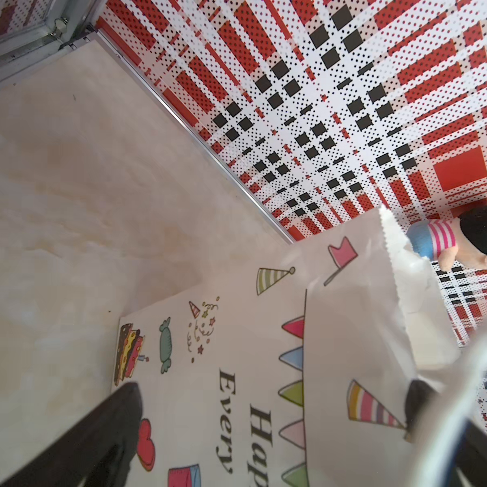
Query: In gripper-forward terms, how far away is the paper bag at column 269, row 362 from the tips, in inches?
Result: Approximately 1.2 inches.
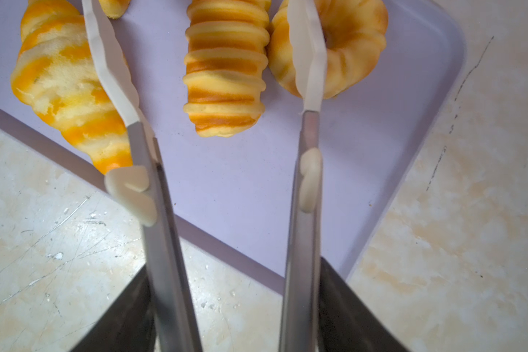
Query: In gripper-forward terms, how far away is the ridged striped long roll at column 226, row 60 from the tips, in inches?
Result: Approximately 5.1 inches.
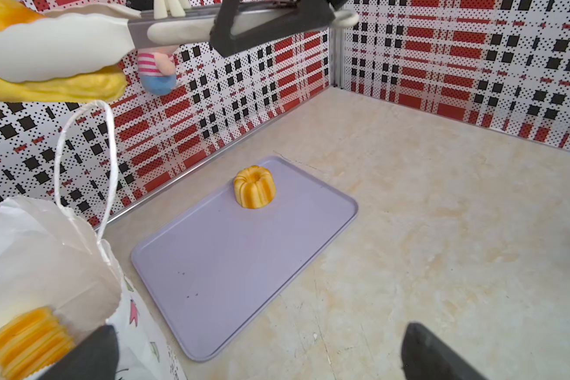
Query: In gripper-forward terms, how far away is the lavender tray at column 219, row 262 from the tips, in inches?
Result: Approximately 13.1 inches.
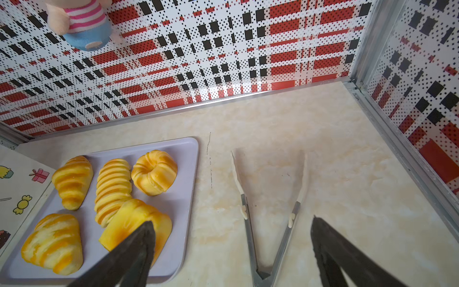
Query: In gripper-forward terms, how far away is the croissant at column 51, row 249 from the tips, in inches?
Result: Approximately 4.4 inches.
